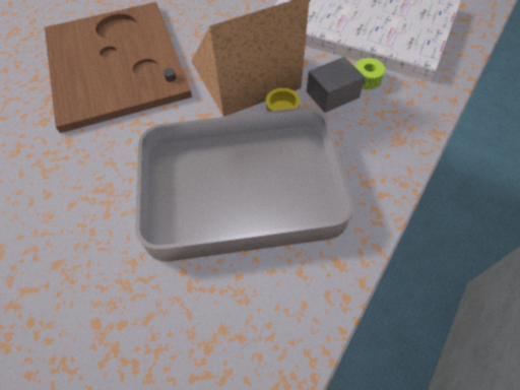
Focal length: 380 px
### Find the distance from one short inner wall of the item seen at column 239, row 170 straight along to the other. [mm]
166

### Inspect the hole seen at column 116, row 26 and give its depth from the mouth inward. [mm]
8

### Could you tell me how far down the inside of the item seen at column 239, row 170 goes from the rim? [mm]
23

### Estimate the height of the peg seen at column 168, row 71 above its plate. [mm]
8

